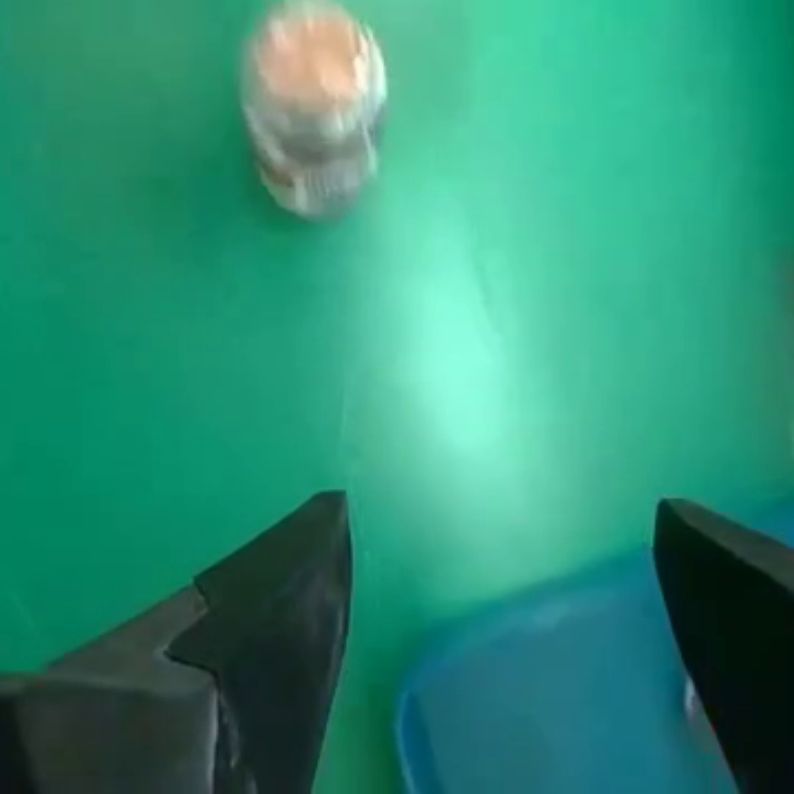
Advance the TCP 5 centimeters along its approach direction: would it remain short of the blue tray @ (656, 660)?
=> yes
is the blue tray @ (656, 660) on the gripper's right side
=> yes
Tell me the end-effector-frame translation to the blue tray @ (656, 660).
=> 6.0 centimeters right, 10.7 centimeters down, 9.3 centimeters forward
